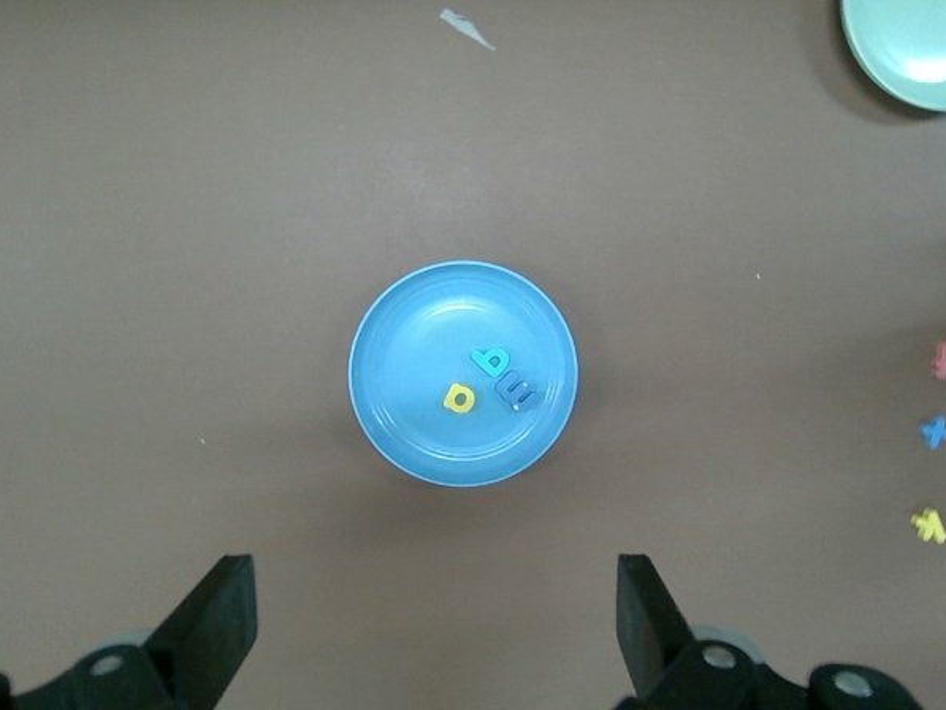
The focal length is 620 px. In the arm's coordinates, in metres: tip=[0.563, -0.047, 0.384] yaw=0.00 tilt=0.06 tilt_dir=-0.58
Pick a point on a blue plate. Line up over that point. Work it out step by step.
Blue plate: at (463, 360)
Where the gripper would land: (443, 353)
Gap right in the picture ≈ 0.018 m
Gap up in the picture ≈ -0.007 m
Picture right, in the arm's axes = (cos(yaw), sin(yaw)) = (cos(0.00), sin(0.00)) = (1.000, 0.000)
Picture up, in the arm's axes = (-sin(yaw), cos(yaw)) = (0.000, 1.000)
Move = gap right · picture right + gap up · picture up = 0.018 · (1.000, 0.000) + (-0.007) · (0.000, 1.000) = (0.018, -0.007) m
Goal = tip + move = (0.563, -0.047) + (0.018, -0.007) = (0.581, -0.054) m
Distance to move = √(0.018² + (-0.007)²) = 0.019 m
Lined up before moving (within 0.02 m)? 0.019 < 0.02, so yes
